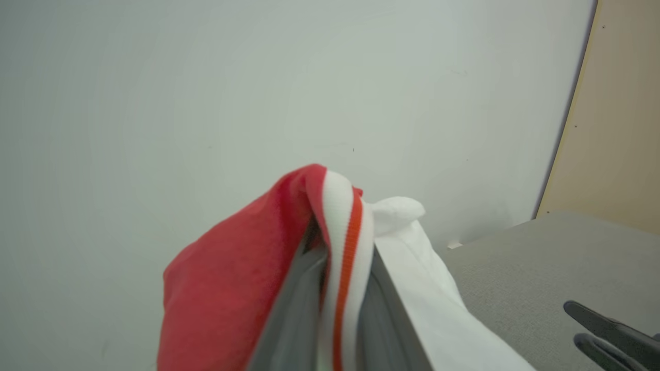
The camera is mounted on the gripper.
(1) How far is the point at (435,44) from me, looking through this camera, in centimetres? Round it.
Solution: 73 cm.
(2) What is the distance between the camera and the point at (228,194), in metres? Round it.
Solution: 0.56 m.
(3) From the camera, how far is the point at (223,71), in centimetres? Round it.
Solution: 49 cm.
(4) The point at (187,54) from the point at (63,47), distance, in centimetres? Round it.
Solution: 18 cm.
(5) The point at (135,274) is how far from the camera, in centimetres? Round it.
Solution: 51 cm.
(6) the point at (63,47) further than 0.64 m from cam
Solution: No.
